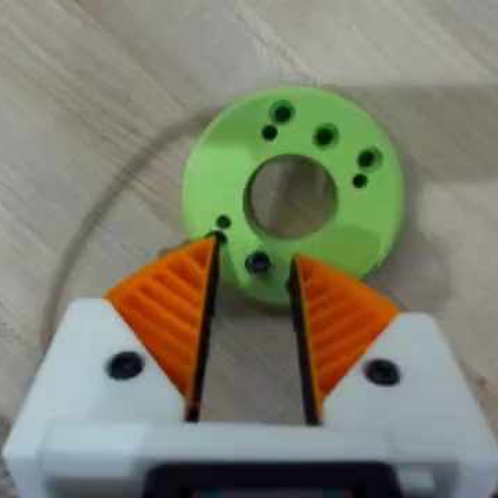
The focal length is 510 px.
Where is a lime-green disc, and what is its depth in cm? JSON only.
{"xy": [293, 119], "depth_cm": 19.7}
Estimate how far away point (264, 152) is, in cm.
19.5
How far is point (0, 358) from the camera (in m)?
0.25
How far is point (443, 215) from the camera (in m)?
0.21
